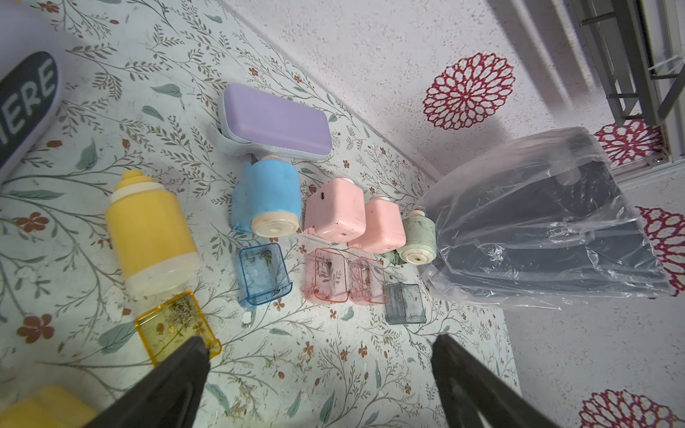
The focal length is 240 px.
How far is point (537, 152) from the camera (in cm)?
34.6
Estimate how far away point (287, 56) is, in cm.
45.1
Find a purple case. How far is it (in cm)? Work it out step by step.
Location: (267, 123)
Opposite edges: (219, 116), (331, 137)
Apparent size = √((331 - 219)² + (137 - 116)²) = 114 px
True size ≈ 15.5 cm
Depth = focal length × true size / apparent size = 240 × 15.5 / 114 = 32.6 cm
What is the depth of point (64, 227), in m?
0.195
